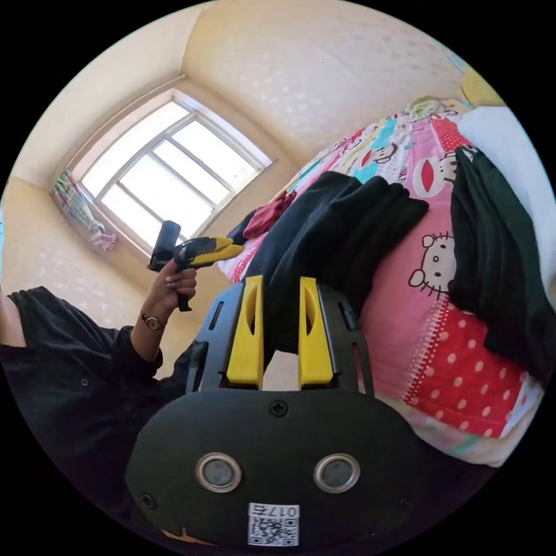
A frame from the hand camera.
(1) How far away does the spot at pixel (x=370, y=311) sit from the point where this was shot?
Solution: 17.7 cm
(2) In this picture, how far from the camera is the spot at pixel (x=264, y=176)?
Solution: 182.1 cm
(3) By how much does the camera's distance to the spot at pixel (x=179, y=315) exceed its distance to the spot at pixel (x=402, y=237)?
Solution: 143.0 cm
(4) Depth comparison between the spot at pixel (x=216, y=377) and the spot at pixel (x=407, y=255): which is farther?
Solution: the spot at pixel (x=407, y=255)
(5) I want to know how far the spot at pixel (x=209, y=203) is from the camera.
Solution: 173.0 cm
